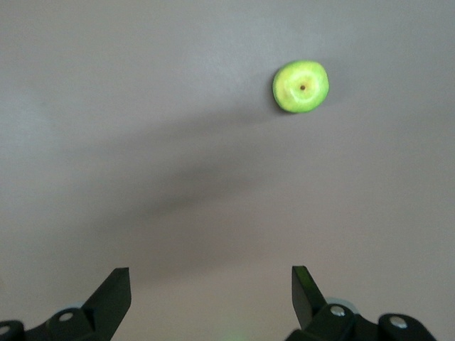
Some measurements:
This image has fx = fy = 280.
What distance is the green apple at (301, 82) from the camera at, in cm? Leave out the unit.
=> 39.1
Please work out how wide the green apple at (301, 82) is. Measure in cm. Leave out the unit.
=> 8.0
